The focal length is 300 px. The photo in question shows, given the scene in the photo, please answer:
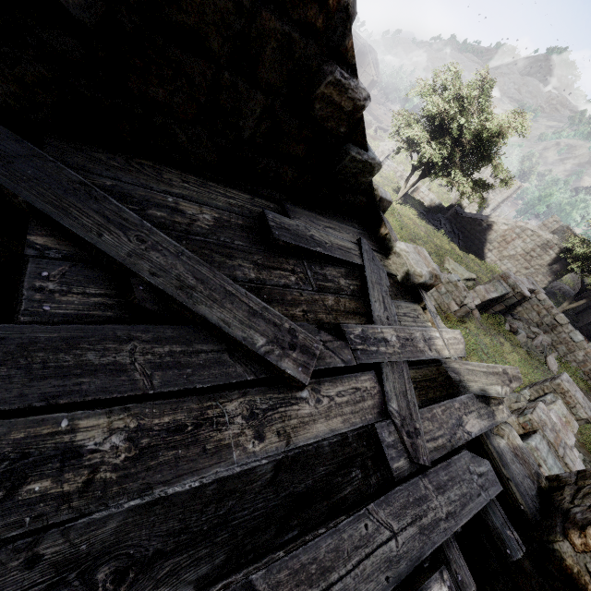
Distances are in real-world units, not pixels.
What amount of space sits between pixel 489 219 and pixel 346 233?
29246 mm

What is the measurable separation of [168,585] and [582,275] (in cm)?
3191

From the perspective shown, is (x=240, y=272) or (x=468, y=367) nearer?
(x=240, y=272)

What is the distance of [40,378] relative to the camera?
122 cm

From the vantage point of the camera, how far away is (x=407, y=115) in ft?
74.4

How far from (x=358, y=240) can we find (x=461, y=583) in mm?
3176

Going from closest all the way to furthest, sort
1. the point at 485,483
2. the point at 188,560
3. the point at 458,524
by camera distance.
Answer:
1. the point at 188,560
2. the point at 458,524
3. the point at 485,483

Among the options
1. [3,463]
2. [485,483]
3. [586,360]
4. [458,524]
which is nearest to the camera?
[3,463]

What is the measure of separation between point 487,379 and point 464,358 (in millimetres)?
8367

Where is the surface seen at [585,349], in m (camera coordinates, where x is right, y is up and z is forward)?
(16.40, -3.05, 16.69)

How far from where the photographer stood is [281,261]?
105 inches

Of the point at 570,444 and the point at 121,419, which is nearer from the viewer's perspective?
the point at 121,419

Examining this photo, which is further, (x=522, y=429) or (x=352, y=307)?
(x=522, y=429)

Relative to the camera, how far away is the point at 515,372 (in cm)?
355

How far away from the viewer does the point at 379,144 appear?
132 feet

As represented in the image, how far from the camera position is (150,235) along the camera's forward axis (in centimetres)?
185

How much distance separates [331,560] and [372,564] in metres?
0.28

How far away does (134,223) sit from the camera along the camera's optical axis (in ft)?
6.06

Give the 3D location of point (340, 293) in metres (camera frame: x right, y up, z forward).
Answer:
(0.45, 0.02, 2.95)

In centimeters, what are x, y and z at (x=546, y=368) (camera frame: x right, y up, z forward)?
(1278, -374, 1506)

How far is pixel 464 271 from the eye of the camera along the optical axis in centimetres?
1959

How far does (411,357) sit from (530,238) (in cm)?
3064

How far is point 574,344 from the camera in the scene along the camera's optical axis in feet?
56.5
